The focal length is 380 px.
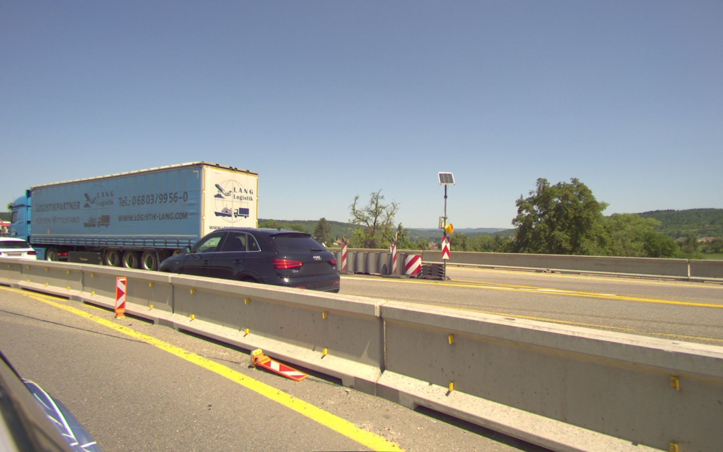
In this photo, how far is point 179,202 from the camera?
1326cm

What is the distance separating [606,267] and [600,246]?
40.6 meters

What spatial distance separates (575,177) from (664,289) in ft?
155

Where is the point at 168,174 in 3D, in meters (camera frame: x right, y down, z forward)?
(-6.82, -1.79, 13.65)

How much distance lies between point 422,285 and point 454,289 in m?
1.12

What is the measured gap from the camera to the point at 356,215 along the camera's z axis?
56518 millimetres

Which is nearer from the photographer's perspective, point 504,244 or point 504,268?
point 504,268

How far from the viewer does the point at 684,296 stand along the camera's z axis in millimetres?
8921

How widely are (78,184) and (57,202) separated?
2.13 m

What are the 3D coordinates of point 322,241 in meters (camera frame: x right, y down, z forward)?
(-0.59, 0.28, 6.57)

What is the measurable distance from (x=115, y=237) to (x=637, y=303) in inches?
694

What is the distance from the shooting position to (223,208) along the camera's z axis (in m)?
12.9

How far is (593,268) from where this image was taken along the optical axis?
1603cm

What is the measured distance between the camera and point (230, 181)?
13205mm

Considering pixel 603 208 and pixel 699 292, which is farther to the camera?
pixel 603 208

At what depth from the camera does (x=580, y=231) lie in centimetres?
4745

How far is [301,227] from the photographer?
271 inches

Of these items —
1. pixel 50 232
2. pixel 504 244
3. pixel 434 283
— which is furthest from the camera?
pixel 504 244

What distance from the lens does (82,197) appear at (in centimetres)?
1683

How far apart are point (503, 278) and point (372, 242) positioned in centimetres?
4243

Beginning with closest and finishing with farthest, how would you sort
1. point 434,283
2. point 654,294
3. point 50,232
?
point 654,294
point 434,283
point 50,232

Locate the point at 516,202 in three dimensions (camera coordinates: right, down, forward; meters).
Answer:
(22.19, -2.94, 51.88)

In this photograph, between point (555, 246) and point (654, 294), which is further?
point (555, 246)
